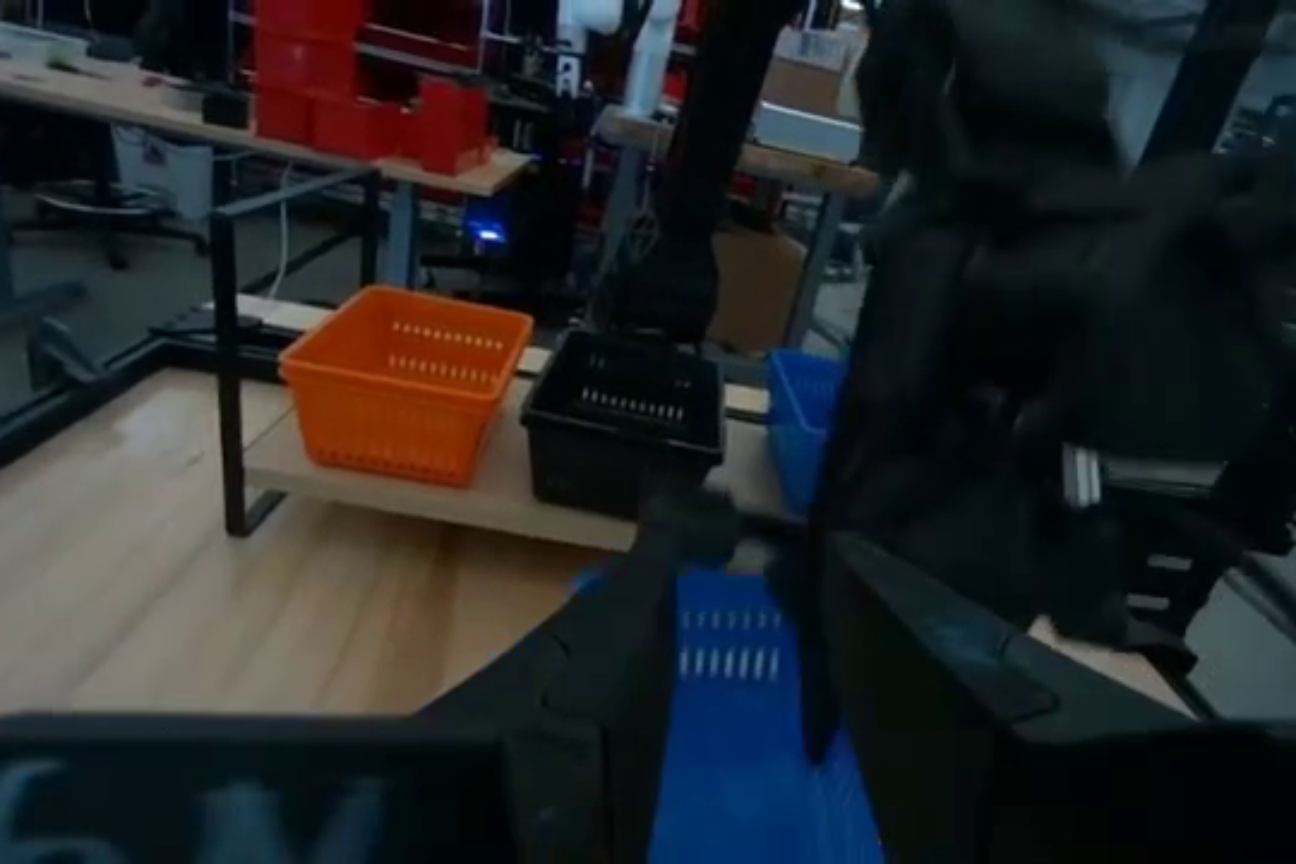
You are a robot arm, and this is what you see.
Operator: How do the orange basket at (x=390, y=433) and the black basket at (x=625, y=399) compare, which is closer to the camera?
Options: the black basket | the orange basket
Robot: the orange basket
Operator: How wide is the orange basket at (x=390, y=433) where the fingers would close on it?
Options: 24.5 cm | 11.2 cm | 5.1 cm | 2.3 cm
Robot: 11.2 cm
